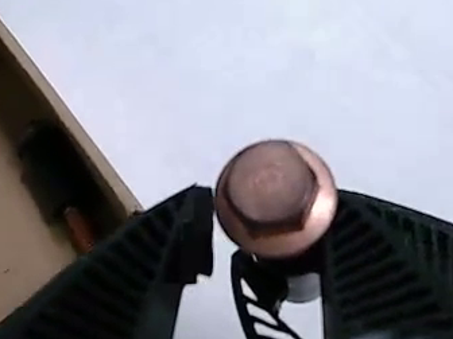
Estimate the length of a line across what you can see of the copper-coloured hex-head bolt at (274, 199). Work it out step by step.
Real span ≈ 2.5 cm
Edges: (233, 241), (317, 157)
Span in pixels = √((317 − 233)² + (241 − 157)²) = 119 px
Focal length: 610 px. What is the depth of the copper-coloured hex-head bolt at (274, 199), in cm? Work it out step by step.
Depth = focal length × real span / span in pixels = 610 × 2.5 / 119 = 12.8 cm
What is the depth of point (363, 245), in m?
0.109
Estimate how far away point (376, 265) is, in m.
0.103
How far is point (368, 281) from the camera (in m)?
0.099
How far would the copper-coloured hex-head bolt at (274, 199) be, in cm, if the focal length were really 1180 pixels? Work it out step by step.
Depth = focal length × real span / span in pixels = 1180 × 2.5 / 119 = 24.8 cm
